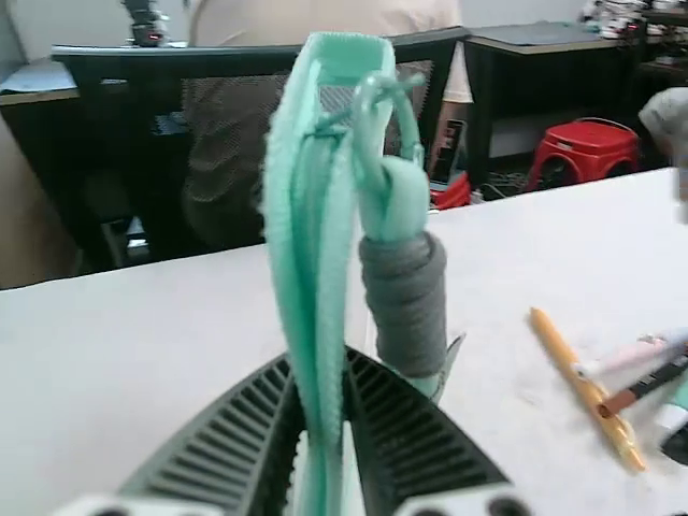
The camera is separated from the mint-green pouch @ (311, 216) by 105 millimeters.
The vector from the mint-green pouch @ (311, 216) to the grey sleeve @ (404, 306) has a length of 31 millimeters.
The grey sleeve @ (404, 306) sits 115 millimeters from the camera.
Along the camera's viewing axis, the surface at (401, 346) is 123 millimeters out.
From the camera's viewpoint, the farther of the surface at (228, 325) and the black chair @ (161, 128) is the black chair @ (161, 128).
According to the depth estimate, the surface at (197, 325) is 397 millimeters from the camera.
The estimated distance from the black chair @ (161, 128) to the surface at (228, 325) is 311 millimeters.
